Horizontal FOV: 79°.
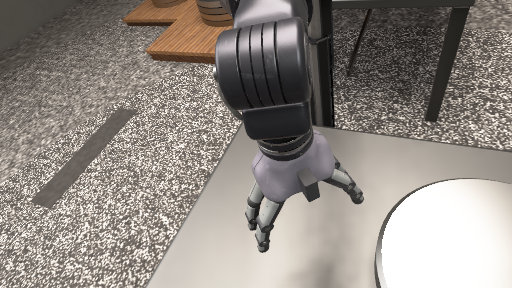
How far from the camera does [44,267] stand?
1633 mm

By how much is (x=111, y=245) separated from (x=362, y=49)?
6.952 feet

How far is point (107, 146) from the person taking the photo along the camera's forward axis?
2.20 m

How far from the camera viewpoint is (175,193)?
5.844 feet

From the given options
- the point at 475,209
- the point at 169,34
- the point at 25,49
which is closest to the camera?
the point at 475,209

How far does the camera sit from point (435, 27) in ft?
7.62

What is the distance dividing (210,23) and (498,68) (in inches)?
86.97

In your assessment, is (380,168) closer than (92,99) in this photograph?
Yes

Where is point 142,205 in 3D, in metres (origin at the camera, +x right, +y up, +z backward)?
(-0.650, -0.352, -1.773)

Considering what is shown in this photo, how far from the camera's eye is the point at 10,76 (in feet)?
11.05

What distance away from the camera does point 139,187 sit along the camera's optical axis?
6.141 ft

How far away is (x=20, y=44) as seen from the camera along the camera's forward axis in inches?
156.27

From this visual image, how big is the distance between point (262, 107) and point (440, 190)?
1.417 ft

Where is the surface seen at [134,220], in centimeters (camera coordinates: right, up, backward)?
(-67.2, -42.3, -171.4)

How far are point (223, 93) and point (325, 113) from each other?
1237mm

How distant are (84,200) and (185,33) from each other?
172.0 centimetres

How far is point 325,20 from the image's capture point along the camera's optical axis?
1128mm

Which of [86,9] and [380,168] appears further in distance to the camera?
[86,9]

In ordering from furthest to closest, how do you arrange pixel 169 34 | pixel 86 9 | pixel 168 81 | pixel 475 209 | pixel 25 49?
pixel 86 9
pixel 25 49
pixel 169 34
pixel 168 81
pixel 475 209

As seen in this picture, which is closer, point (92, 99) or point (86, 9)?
point (92, 99)

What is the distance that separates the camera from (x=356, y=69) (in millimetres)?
2188

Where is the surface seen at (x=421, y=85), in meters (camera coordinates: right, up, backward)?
(1.039, 0.367, -1.945)

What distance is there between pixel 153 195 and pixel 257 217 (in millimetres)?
1553
